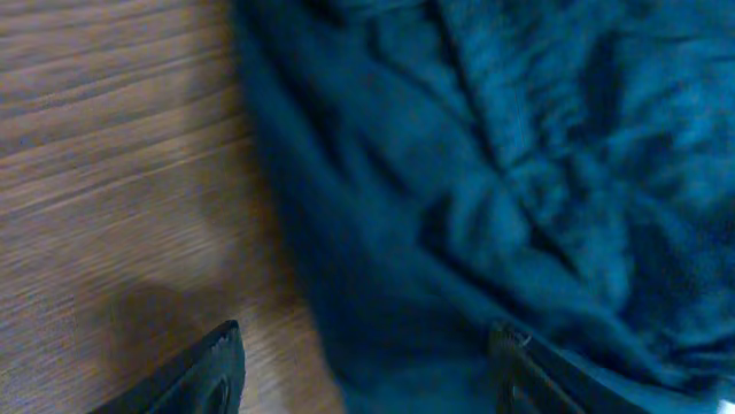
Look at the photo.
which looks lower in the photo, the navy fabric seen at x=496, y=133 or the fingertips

In the photo, the fingertips appear lower than the navy fabric seen at x=496, y=133.

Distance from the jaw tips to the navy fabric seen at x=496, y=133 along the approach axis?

The navy fabric seen at x=496, y=133 is 6.9 centimeters ahead.

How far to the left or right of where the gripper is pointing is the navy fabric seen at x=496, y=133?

About 4.9 centimeters right.

